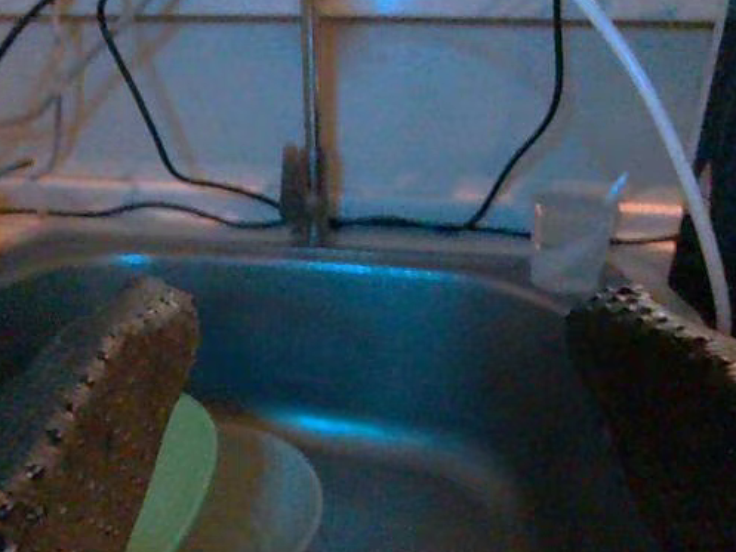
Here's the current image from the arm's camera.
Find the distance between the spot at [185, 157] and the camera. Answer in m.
0.581 m

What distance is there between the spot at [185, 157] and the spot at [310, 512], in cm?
35.7 cm

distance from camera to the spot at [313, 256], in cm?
51.9 cm

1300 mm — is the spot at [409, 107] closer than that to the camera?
yes

